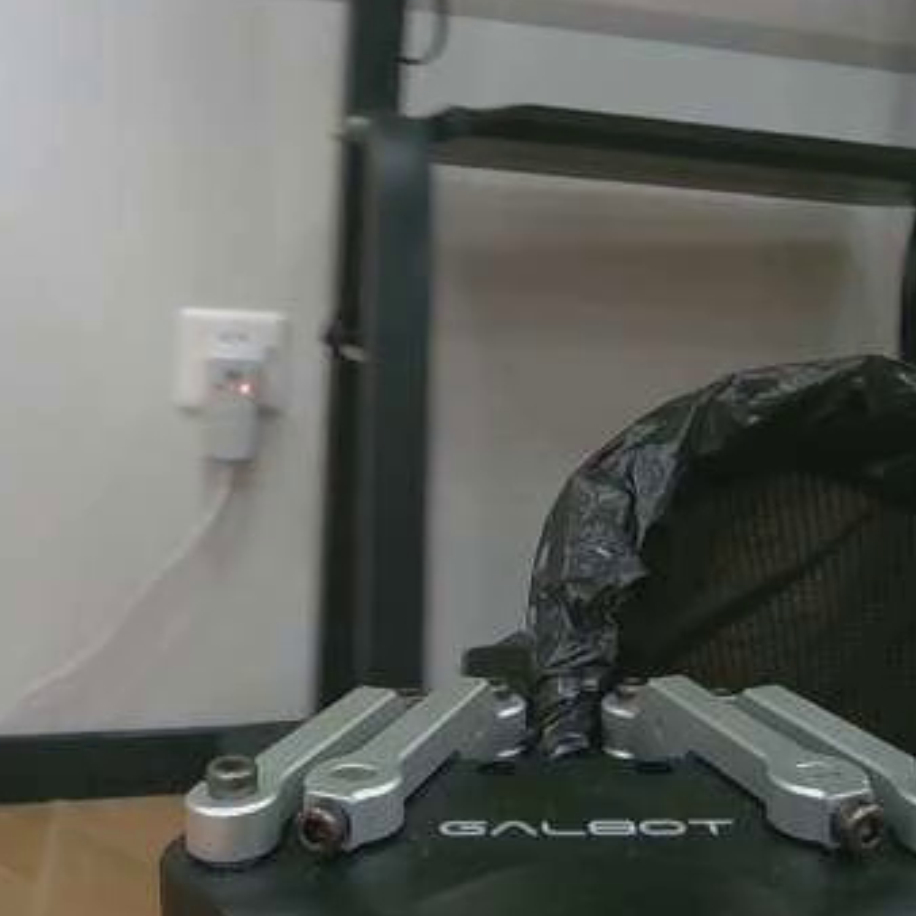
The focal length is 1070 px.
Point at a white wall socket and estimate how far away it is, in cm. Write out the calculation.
Location: (207, 331)
Opposite edges: (177, 360), (285, 360)
Apparent span = 285 − 177 = 108 px
Real span ≈ 8.9 cm
Depth = focal length × real span / apparent span = 1070 × 8.9 / 108 = 88.2 cm
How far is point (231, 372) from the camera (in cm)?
88.2
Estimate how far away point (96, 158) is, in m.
0.85
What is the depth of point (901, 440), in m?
0.26
